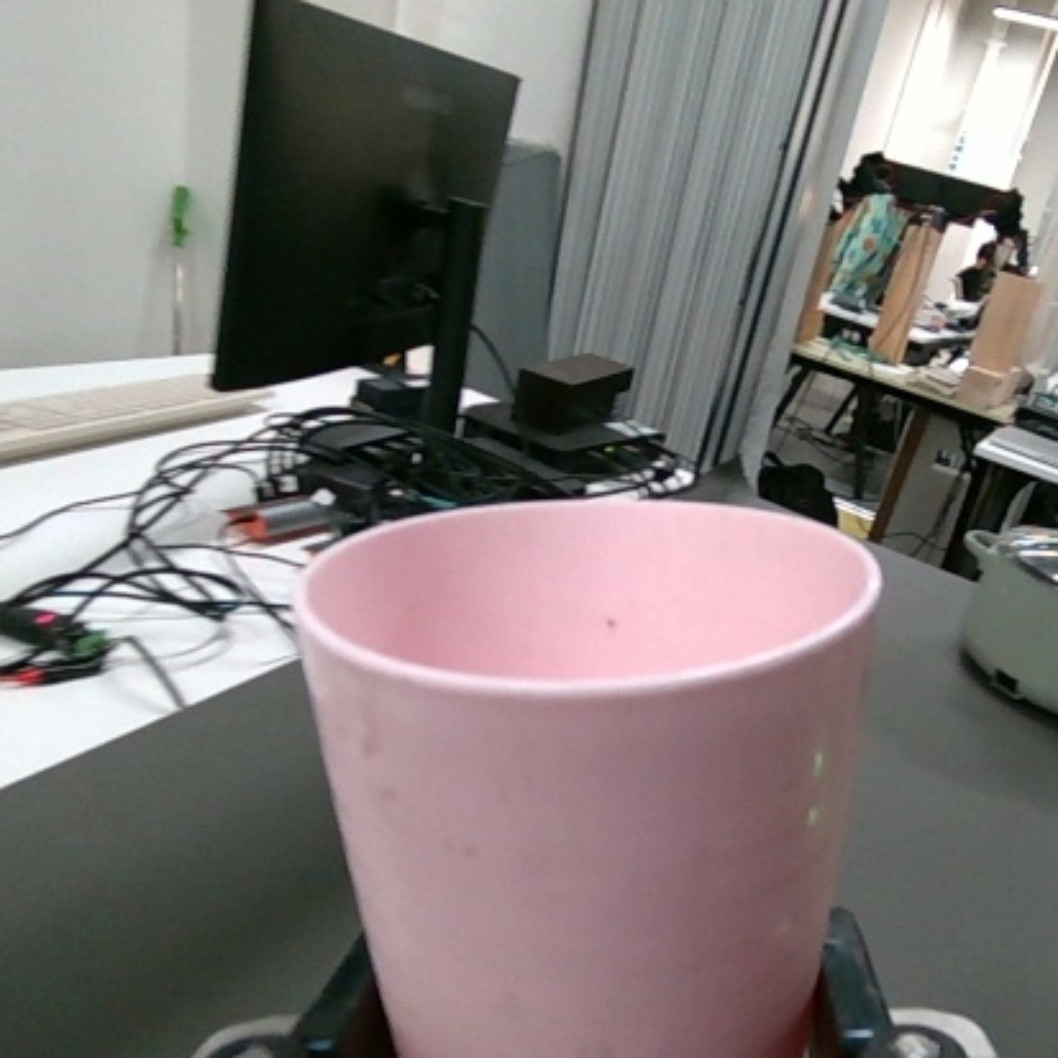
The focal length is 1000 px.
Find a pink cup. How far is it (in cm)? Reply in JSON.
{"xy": [593, 705], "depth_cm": 9.2}
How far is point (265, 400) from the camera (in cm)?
130.9
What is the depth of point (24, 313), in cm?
220.1
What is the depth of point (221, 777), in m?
0.633
